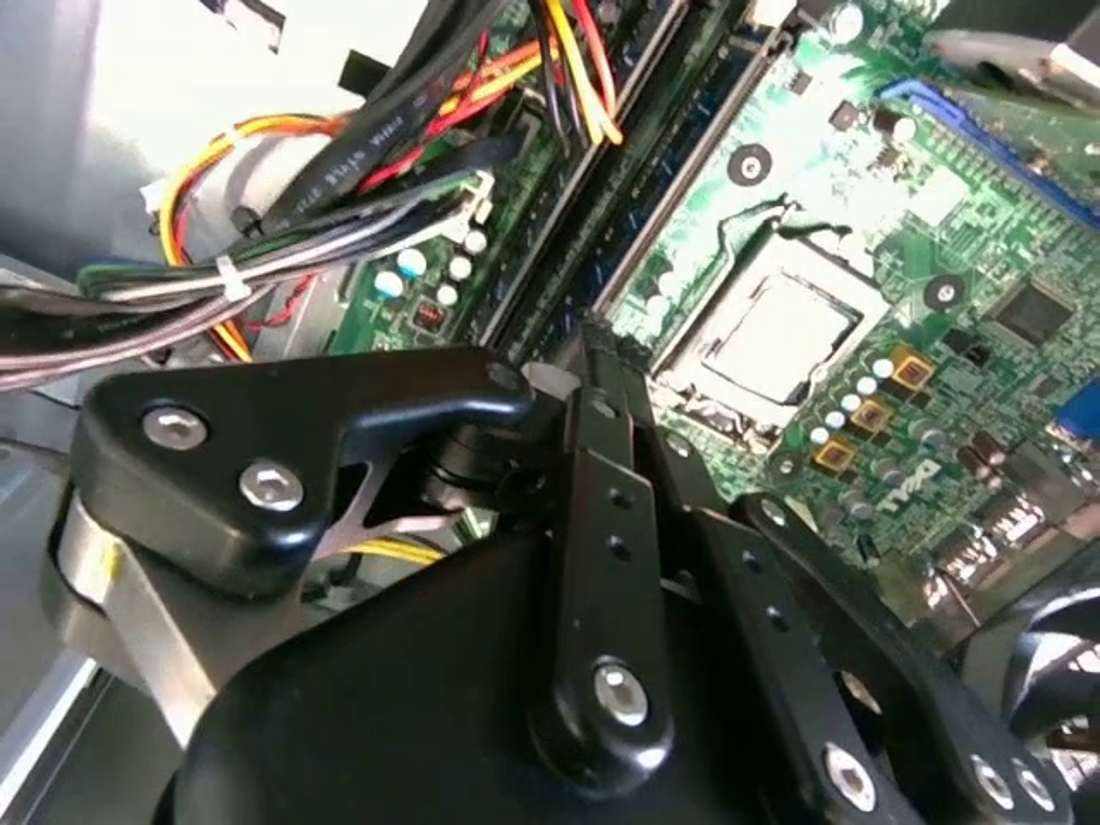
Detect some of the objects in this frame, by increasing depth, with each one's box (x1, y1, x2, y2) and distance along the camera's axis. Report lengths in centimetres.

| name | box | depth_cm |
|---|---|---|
| multicolored wire bundle | [0, 0, 622, 390] | 13.2 |
| green motherboard | [610, 0, 1100, 581] | 18.8 |

